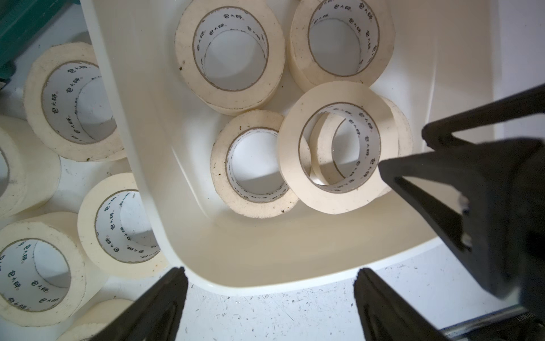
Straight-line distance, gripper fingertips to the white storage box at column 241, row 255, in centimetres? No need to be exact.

It measures 12 centimetres.

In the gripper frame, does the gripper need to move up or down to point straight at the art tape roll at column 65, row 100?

Move the gripper up.

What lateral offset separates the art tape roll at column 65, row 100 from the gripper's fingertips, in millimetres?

It's 237 millimetres left.

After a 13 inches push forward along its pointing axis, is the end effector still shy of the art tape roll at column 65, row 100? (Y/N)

N

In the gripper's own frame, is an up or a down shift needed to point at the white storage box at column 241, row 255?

You'd move down.

